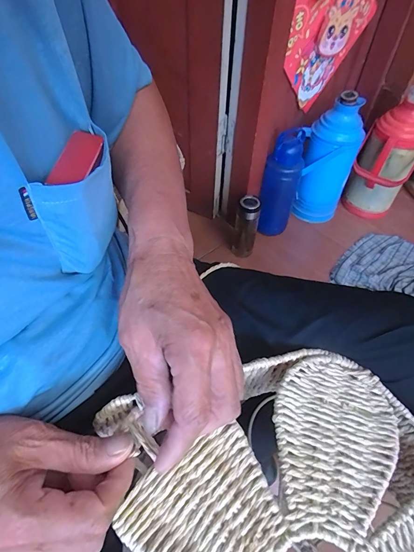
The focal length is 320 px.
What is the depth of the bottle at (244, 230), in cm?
94.4
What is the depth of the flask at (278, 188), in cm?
97.6
